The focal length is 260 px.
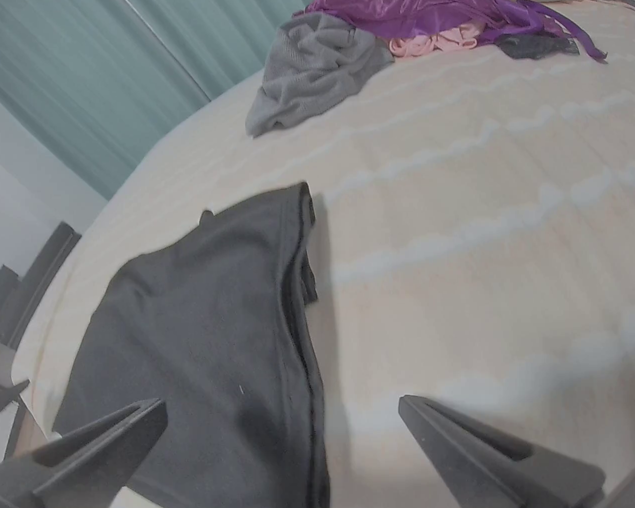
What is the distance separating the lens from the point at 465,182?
0.152 meters

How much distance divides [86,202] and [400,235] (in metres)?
2.859

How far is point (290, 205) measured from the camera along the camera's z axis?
16.5 centimetres

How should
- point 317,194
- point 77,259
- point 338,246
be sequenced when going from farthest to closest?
1. point 77,259
2. point 317,194
3. point 338,246

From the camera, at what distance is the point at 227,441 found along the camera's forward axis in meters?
0.101

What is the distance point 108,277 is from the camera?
0.347 meters

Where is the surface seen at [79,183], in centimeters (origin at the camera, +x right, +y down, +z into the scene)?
(-222.8, -73.9, 181.2)

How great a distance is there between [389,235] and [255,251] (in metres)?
0.084

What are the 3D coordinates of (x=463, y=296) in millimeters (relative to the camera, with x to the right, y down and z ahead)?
(68, 18, 113)

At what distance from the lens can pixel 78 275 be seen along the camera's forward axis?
19.45 inches

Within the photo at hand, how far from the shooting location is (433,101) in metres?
0.225

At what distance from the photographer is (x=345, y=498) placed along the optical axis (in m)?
0.078

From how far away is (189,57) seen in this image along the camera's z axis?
1.208 meters

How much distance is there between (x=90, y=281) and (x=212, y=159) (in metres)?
0.354

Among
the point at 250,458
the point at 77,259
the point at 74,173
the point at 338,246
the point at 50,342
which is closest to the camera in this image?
the point at 250,458

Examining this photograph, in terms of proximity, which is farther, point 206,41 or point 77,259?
point 206,41

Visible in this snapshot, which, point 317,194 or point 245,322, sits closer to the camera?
point 245,322

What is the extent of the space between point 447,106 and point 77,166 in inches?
112.89

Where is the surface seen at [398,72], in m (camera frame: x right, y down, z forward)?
(0.114, -0.242, 0.308)

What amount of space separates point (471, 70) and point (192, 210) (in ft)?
1.235

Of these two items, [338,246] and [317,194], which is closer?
[338,246]

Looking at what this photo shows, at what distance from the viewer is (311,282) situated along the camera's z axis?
0.148m

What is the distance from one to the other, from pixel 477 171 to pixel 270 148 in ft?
0.797
